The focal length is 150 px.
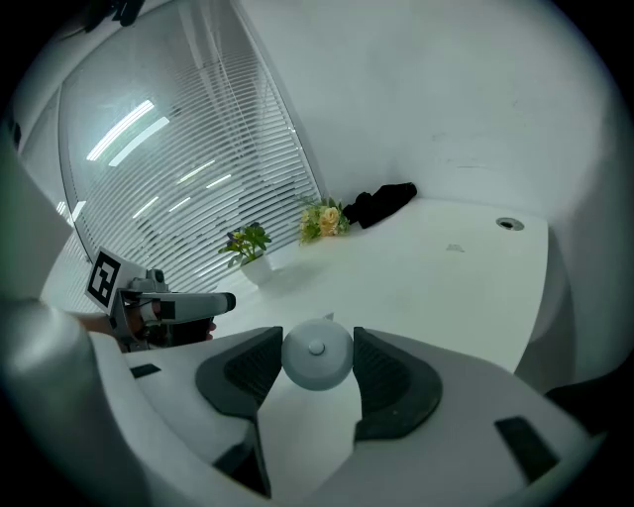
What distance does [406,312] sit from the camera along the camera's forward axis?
165mm

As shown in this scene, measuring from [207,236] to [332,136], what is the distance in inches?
23.92

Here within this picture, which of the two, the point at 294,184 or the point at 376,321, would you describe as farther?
the point at 294,184

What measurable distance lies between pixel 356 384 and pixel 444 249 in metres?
0.26

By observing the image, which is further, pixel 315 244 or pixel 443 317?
pixel 315 244

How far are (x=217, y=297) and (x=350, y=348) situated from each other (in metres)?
0.14

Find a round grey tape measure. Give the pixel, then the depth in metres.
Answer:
(317, 357), 0.096 metres

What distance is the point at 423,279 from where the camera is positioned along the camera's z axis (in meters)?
0.20

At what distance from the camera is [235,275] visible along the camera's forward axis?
50.3 cm

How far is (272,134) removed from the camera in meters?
0.47

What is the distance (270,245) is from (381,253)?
0.43 m

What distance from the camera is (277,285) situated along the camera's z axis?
332 mm

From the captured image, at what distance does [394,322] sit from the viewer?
0.16m

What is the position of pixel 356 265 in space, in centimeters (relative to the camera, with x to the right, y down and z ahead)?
(7.7, 2.6, 29.0)

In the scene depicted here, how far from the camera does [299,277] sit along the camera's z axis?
330mm

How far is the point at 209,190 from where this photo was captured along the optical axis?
450 millimetres

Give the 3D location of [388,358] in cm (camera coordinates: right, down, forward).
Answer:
(3.6, 5.4, 6.3)

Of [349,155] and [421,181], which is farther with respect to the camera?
[349,155]
